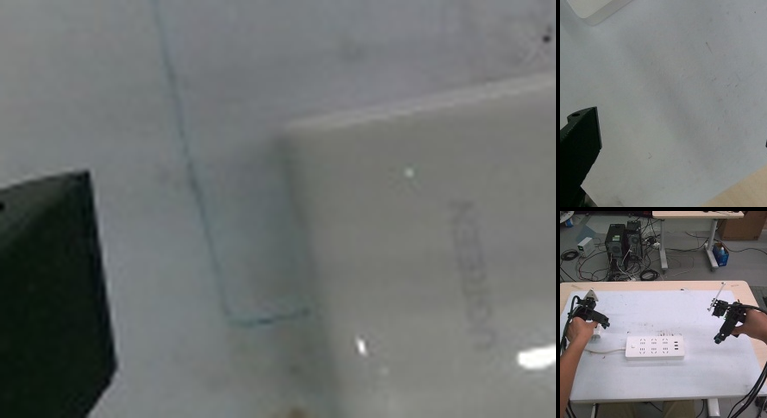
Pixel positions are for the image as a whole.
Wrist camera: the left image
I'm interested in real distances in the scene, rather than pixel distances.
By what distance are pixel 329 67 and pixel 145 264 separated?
0.145ft

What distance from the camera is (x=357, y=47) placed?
0.141m

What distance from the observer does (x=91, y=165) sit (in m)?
0.151

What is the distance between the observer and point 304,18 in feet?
0.467

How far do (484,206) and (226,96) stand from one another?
0.046 meters

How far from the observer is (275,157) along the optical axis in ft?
0.477

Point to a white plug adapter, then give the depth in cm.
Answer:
[472,268], 12.6 cm

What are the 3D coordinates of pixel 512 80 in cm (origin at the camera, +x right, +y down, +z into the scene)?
(3.5, -1.9, 12.6)

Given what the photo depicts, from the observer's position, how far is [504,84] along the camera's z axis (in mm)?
126

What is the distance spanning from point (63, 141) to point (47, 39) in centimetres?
1.6

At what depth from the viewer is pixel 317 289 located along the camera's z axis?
5.08 inches

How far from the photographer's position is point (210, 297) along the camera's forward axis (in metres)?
0.151

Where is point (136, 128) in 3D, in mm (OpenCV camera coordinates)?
(-22, -13, 149)

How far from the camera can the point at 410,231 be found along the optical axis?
127 mm
